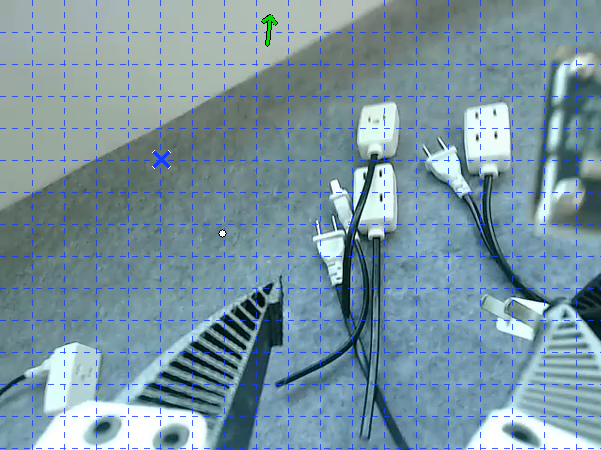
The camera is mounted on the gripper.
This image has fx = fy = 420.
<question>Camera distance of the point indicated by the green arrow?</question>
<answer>Roughly 0.431 m</answer>
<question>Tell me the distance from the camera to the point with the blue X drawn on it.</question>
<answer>Roughly 0.417 m</answer>
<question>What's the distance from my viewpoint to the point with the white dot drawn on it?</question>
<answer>Roughly 0.342 m</answer>
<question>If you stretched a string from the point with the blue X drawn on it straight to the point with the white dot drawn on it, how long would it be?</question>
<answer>Roughly 0.126 m</answer>
